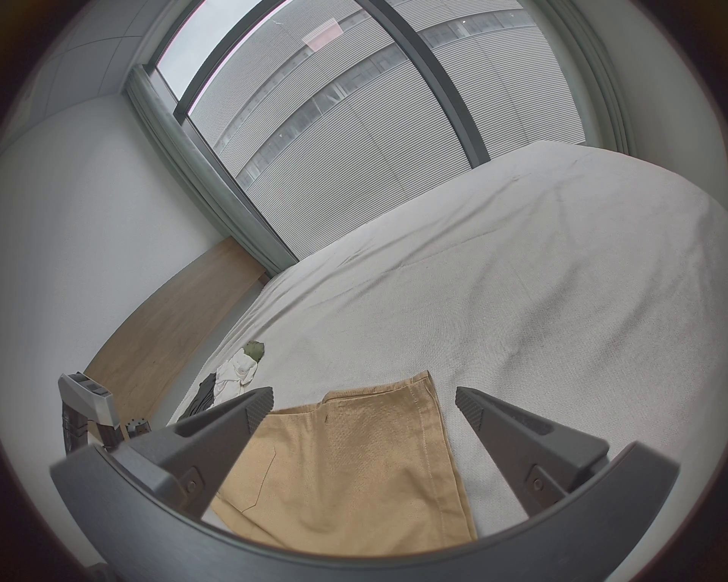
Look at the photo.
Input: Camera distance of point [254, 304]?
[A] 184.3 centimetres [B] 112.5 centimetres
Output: [B]
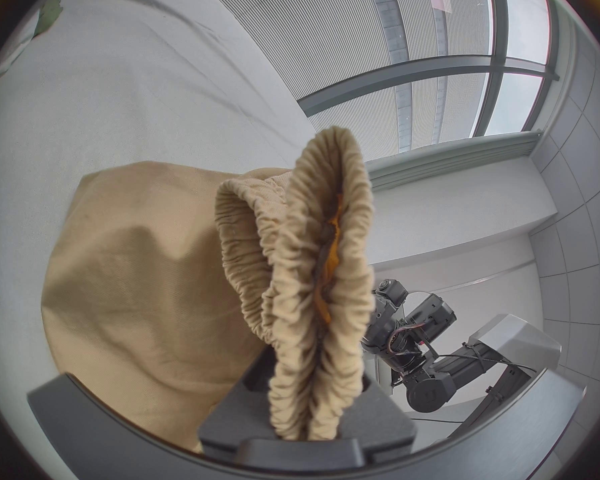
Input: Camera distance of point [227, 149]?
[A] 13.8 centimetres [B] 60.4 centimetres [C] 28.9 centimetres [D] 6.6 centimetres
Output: [C]
